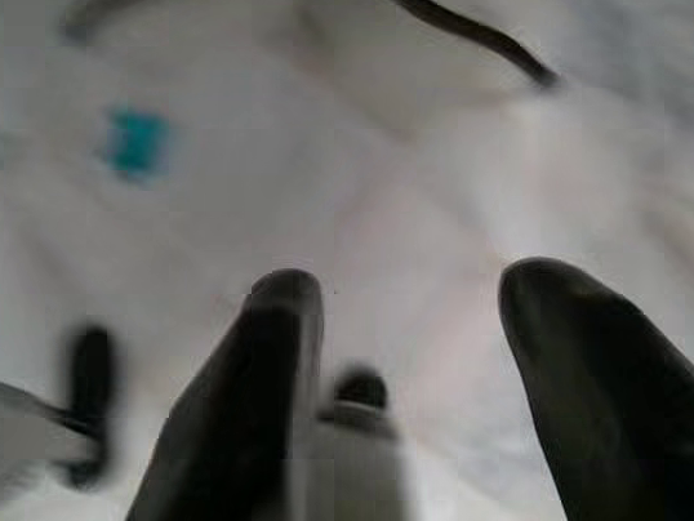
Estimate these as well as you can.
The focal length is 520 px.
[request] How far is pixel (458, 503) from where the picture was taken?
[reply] around 59.0 centimetres
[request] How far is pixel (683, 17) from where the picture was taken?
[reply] around 69.3 centimetres
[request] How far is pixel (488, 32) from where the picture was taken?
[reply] around 52.8 centimetres
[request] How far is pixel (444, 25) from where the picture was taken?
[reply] around 50.4 centimetres
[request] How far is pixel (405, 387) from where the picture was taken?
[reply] around 60.2 centimetres
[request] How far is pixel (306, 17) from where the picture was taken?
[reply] around 70.2 centimetres
